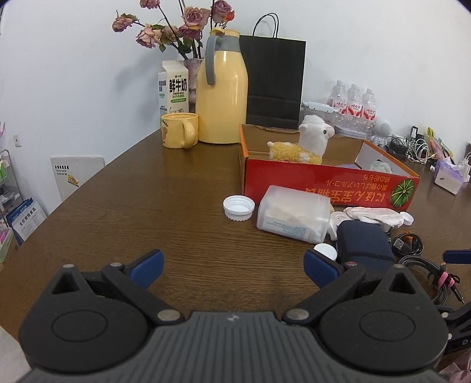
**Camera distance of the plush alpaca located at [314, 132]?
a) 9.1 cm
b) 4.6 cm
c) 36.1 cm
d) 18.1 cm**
c

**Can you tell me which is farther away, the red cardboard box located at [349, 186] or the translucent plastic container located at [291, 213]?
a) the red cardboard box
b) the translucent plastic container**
a

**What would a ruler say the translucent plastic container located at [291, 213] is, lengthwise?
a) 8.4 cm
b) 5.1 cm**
a

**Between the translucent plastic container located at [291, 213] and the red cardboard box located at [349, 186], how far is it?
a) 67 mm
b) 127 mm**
b

